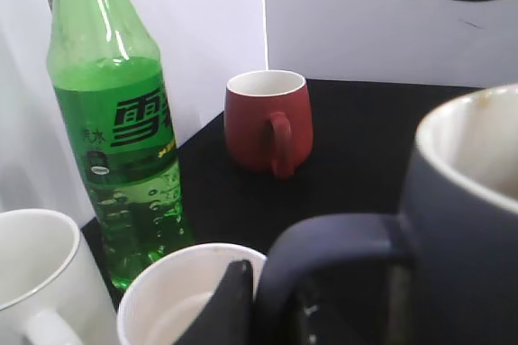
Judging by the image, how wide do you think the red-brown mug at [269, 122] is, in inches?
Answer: 3.5 in.
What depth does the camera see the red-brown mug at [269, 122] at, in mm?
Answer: 410 mm.
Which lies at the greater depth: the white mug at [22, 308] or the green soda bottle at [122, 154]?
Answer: The green soda bottle.
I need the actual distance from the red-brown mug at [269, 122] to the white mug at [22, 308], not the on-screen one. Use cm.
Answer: 26.7 cm.
